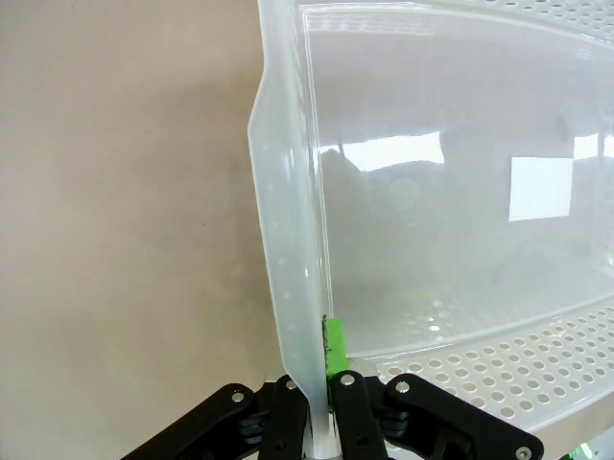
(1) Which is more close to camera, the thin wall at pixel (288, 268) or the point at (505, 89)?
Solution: The thin wall at pixel (288, 268)
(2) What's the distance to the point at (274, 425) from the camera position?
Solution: 8.2cm
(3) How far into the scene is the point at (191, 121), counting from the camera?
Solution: 14.9cm
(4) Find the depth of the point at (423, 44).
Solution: 13.8cm
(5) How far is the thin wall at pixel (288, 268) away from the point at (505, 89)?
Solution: 14.5cm
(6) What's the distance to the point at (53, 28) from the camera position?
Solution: 12.6cm
